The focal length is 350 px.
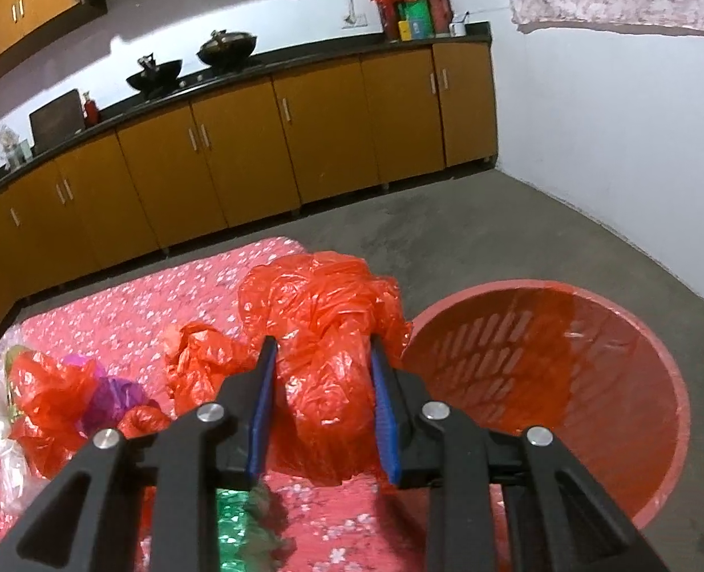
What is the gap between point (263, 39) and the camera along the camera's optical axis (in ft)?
5.211

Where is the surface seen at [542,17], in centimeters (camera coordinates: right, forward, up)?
(83.9, 97.9, 109.2)

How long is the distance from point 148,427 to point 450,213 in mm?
1505

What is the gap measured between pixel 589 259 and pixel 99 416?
1405mm

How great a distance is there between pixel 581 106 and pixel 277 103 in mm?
1316

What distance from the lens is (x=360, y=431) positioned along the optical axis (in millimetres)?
101

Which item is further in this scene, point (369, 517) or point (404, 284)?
point (404, 284)

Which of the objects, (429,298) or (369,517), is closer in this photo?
(369,517)

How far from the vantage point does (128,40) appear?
133.0 cm

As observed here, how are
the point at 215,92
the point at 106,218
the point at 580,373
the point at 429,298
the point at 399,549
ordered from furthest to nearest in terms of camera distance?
the point at 106,218 > the point at 215,92 > the point at 429,298 > the point at 580,373 > the point at 399,549

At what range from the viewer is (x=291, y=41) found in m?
1.640

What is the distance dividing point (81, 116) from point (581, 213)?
2.738 m

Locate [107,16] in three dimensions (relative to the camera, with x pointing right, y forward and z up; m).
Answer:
(-1.395, 1.189, 1.552)

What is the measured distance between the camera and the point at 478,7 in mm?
1327

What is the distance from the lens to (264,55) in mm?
1638

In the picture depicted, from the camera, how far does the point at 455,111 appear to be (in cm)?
158.5

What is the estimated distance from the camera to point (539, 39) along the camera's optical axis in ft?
3.587

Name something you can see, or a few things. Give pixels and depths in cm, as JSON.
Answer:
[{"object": "crumpled orange plastic bag", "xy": [331, 309], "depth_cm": 12.9}, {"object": "purple bag", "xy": [120, 395], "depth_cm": 22.8}, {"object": "round red basket", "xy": [553, 355], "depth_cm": 34.0}]
